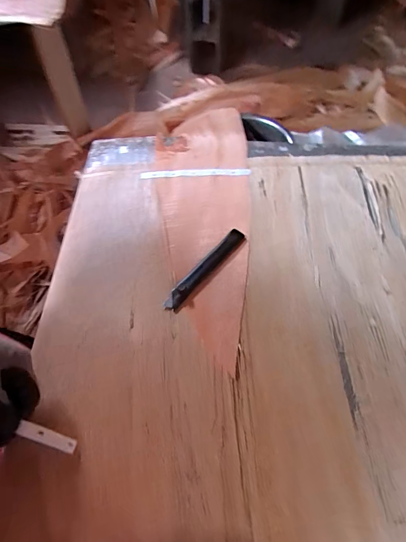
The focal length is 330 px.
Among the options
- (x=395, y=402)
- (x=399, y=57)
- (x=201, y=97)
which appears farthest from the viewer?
(x=399, y=57)

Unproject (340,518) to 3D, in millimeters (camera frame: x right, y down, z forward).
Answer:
(129, 233, 307)

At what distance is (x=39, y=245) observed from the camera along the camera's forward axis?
1257mm

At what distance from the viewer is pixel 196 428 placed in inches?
13.71

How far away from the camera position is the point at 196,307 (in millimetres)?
418

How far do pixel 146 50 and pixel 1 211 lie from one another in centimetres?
139.1

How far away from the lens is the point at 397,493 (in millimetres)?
315

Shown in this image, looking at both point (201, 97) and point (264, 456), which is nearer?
point (264, 456)

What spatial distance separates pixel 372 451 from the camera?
33.4cm

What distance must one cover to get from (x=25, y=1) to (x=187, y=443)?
4.743ft

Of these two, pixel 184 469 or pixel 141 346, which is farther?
pixel 141 346

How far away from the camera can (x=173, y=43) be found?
78.97 inches

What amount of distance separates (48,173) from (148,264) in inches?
50.80

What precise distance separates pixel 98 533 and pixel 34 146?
1755mm

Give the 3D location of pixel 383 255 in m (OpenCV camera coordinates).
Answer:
(0.251, -0.021, 0.455)

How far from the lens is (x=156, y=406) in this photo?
1.183ft

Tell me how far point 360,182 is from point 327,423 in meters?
0.36

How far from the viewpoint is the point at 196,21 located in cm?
186.6

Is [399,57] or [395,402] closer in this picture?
[395,402]

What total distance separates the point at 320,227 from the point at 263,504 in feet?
1.16

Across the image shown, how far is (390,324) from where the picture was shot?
404mm

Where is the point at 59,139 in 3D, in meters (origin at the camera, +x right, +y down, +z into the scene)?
(-0.737, -0.671, 1.674)

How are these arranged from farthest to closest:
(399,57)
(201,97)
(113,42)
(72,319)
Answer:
(113,42) > (399,57) > (201,97) > (72,319)
